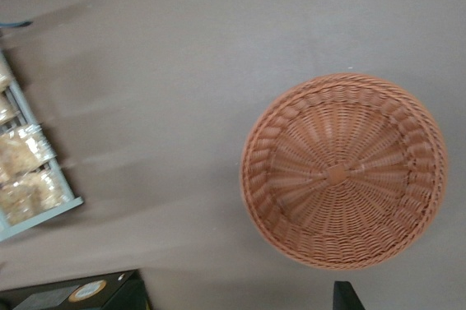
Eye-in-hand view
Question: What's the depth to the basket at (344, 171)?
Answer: About 0.500 meters.

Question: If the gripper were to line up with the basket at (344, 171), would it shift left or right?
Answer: Right.

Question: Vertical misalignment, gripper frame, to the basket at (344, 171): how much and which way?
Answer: 0.015 meters up.

